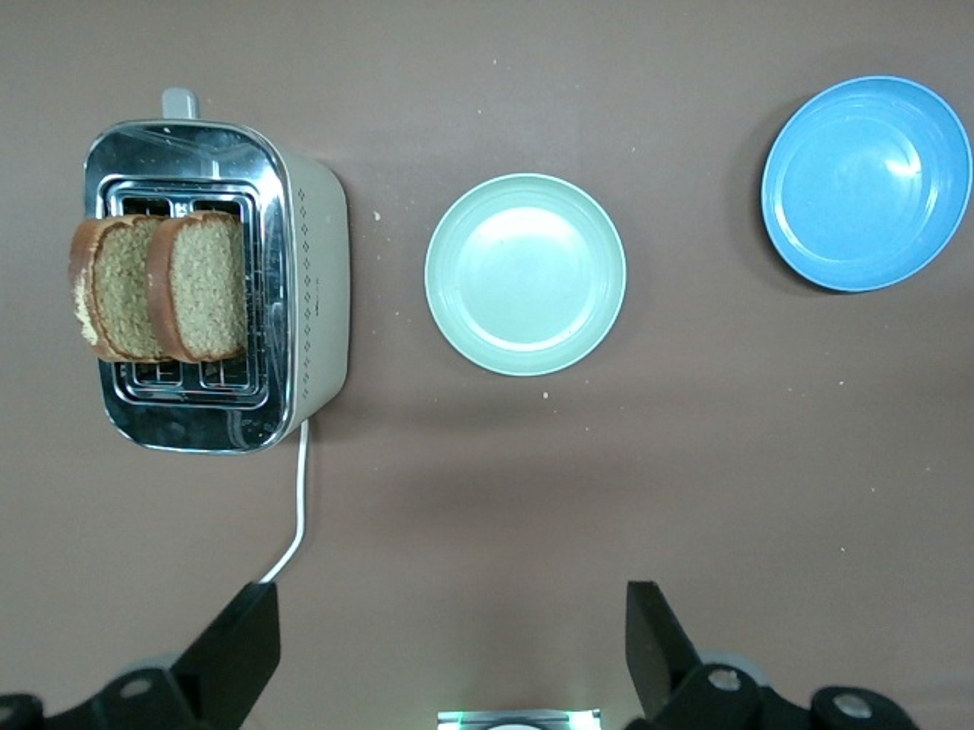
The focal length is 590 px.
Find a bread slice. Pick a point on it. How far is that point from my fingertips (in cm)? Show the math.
Where the fingertips would meet: at (454, 594), depth ≈ 16.4 cm
Bread slice: at (194, 265), depth ≈ 40.4 cm
Forward = object depth - fingertip depth = 40.4 - 16.4 = 24.0 cm
Right of the fingertips ≈ -19.5 cm
Down from the fingertips ≈ -13.6 cm
Straight-line distance = √(forward² + right² + down²) = √(24.0² + (-19.5)² + (-13.6)²) = 33.8 cm
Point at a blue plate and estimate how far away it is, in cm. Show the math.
Location: (868, 174)
Edges: (866, 78), (866, 289)
Apparent size = 289 - 78 = 211 px
True size ≈ 19.8 cm
Distance from the camera = focal length · true size / apparent size = 590 · 19.8 / 211 = 55.4 cm
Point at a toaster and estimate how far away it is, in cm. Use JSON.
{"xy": [174, 166], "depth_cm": 41.8}
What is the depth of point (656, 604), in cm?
13.4
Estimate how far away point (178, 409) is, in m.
0.454
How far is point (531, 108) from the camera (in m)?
0.576
